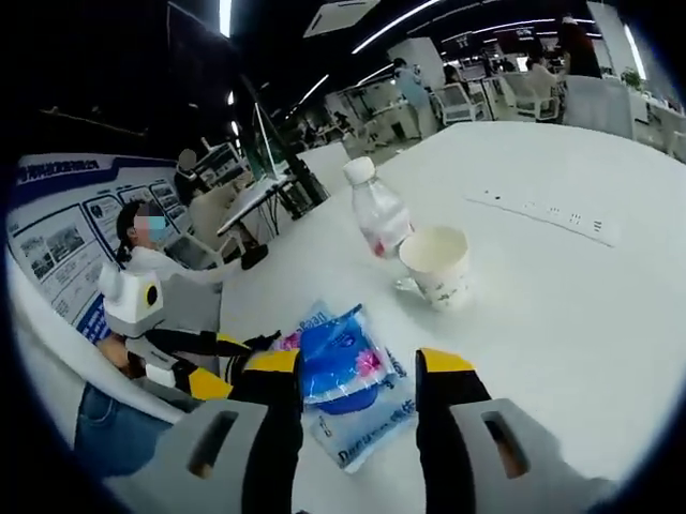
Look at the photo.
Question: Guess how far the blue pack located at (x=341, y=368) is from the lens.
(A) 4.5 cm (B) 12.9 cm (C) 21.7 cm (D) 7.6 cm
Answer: (C) 21.7 cm

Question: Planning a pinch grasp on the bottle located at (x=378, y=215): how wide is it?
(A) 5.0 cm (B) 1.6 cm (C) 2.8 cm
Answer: (A) 5.0 cm

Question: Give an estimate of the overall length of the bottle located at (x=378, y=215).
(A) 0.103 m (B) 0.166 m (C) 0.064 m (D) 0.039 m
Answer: (A) 0.103 m

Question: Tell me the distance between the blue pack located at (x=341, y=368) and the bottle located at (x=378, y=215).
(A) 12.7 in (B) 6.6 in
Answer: (B) 6.6 in

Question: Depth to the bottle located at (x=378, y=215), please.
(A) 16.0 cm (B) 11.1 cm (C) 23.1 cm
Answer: (C) 23.1 cm

